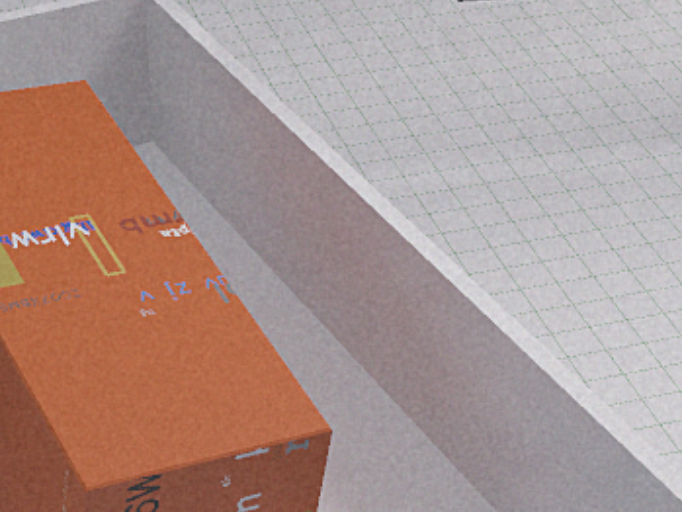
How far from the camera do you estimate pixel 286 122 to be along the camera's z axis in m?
0.716

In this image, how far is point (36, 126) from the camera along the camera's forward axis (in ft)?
2.213

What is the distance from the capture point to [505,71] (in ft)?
2.992

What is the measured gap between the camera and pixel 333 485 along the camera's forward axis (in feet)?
2.144

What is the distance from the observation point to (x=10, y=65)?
31.25 inches

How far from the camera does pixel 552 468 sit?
1.971 ft

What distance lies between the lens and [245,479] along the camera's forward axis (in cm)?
56.7
